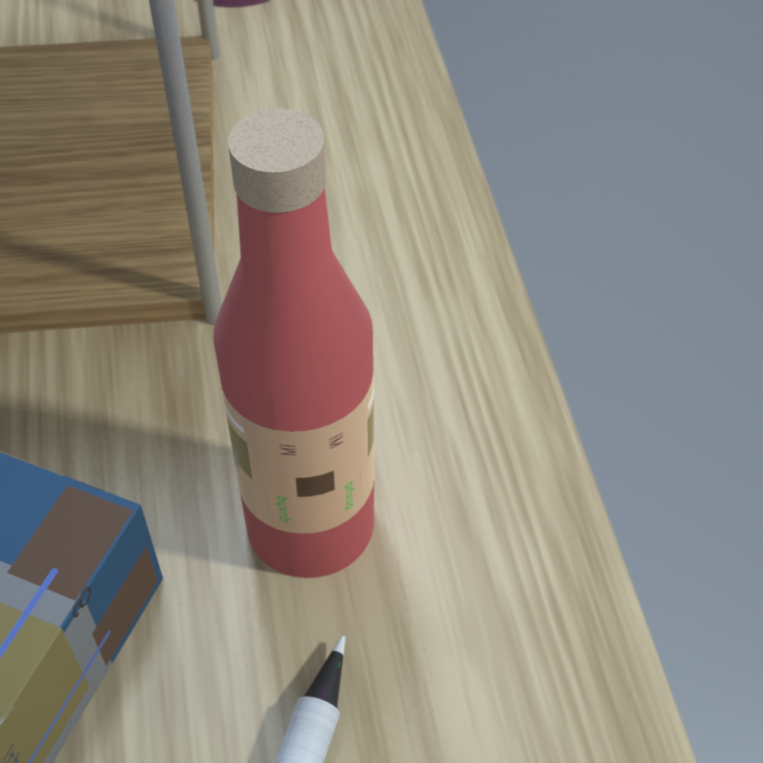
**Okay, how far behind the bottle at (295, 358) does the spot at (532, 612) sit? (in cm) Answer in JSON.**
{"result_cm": 10.7}

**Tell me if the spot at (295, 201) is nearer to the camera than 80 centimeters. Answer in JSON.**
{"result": true}

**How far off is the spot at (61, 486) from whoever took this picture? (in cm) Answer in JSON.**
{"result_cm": 48.5}

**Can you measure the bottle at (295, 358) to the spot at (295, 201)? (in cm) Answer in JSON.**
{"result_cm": 6.6}

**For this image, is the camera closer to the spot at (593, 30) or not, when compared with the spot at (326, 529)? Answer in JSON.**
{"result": false}

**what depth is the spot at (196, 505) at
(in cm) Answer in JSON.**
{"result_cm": 55.5}

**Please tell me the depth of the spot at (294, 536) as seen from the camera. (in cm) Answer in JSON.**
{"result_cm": 50.3}

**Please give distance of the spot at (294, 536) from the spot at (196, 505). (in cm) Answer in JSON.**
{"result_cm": 7.3}

